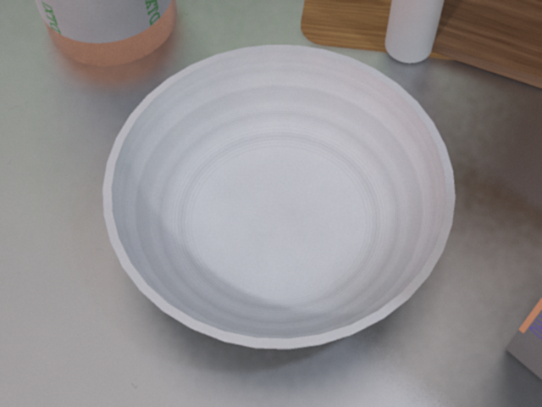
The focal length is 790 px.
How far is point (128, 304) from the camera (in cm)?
29.2
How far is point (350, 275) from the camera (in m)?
0.290
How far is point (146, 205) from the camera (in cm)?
29.5
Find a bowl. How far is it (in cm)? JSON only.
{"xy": [279, 196], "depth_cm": 30.9}
